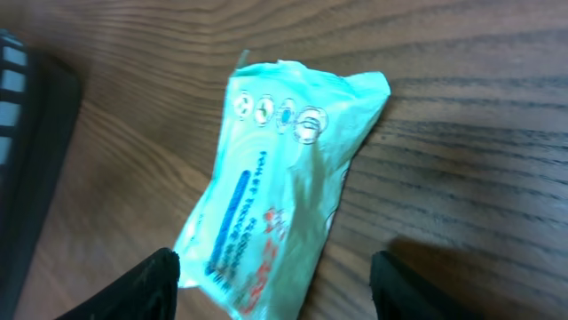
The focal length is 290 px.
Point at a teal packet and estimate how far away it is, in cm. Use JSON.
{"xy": [300, 112], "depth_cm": 11.1}
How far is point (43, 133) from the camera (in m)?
0.271
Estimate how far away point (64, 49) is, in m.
0.334
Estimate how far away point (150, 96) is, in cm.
21.8
